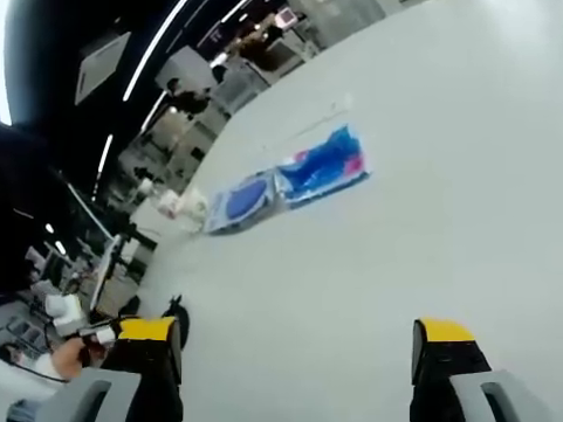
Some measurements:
Subtracting the depth of the surface at <221, 360> from that of the surface at <352, 102> gives 14.9 cm.
By my estimate, the surface at <145, 61> is 391.9 cm from the camera.
The surface at <189, 128> appears at a camera distance of 443.1 cm.
